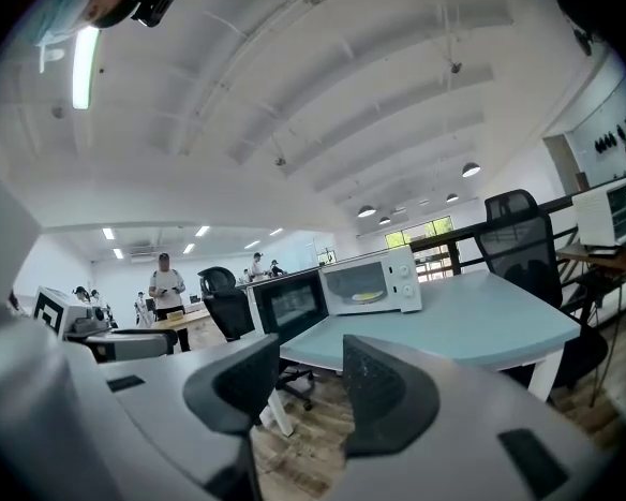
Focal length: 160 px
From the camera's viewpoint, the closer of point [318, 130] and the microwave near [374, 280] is the microwave near [374, 280].
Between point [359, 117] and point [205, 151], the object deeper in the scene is point [359, 117].
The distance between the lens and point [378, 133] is 3.2 meters.
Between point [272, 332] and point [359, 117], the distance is 4.0 meters.
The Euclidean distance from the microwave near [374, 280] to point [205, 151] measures 3.5 meters.
